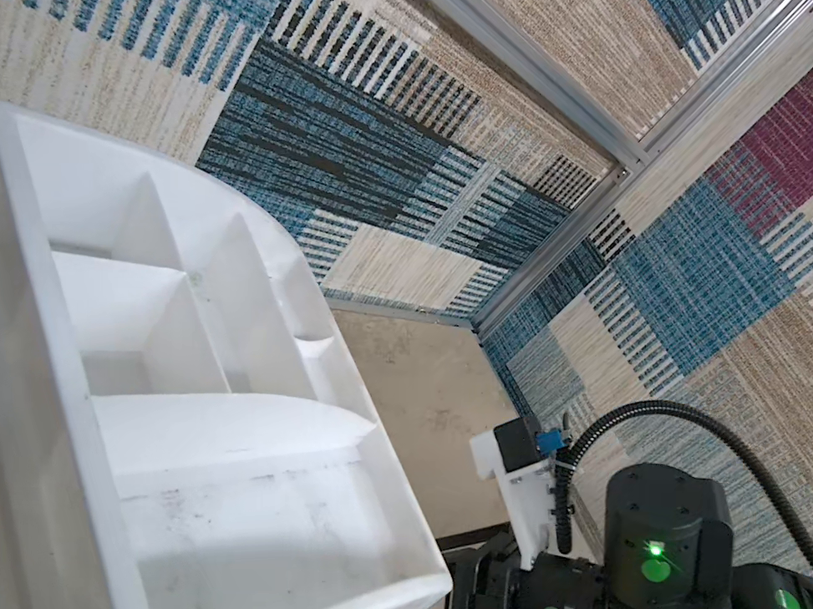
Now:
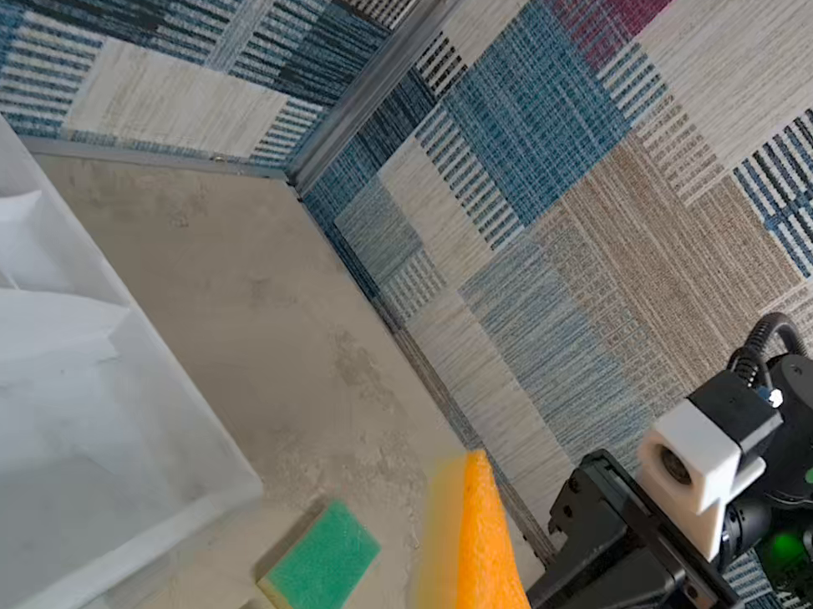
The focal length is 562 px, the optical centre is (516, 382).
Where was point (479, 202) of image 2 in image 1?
[640, 352]
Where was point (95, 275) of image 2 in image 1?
[358, 398]
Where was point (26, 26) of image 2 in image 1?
[313, 218]
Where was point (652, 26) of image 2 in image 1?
out of view
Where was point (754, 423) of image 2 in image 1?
moved
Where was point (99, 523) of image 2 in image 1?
[335, 586]
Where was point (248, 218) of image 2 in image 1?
[441, 358]
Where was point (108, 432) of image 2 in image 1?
[348, 516]
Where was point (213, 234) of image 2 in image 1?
[414, 370]
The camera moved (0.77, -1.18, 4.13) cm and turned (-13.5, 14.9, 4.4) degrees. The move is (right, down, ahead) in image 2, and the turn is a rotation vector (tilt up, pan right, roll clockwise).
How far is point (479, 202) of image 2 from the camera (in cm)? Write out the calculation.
Same point in image 1: (640, 352)
Lens distortion: small, but non-square pixels can throw off triangulation
Depth by eye ≈ 82.8 cm
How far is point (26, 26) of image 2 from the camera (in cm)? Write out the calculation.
Same point in image 1: (313, 218)
Lens distortion: small, but non-square pixels can throw off triangulation
Depth by eye ≈ 47.1 cm
